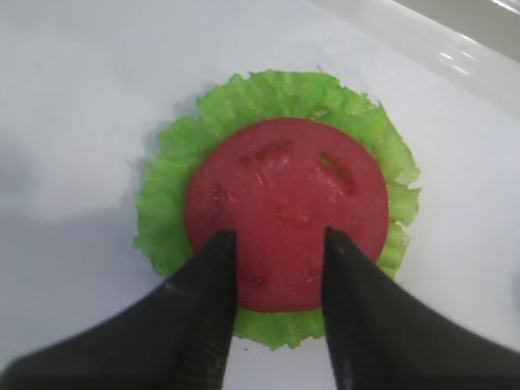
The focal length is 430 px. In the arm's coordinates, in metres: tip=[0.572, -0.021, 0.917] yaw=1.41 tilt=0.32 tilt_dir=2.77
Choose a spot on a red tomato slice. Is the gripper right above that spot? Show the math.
Red tomato slice: at (289, 178)
Spot straight below the gripper: (273, 232)
Gap right in the image ≈ 0.007 m
Gap up in the image ≈ 0.020 m
Image right, in the arm's axes = (cos(yaw), sin(yaw)) = (cos(1.41), sin(1.41)) = (0.160, 0.987)
Image up, in the arm's axes = (-sin(yaw), cos(yaw)) = (-0.987, 0.160)
Move = gap right × image right + gap up × image up = 0.007 × (0.160, 0.987) + 0.020 × (-0.987, 0.160) = (-0.019, 0.010) m
New position = tip + move = (0.572, -0.021) + (-0.019, 0.010) = (0.553, -0.011) m
Distance to move = √((-0.019)² + 0.010²) = 0.021 m
Lined up (within 0.02 m)? 0.021 ≥ 0.02, so no
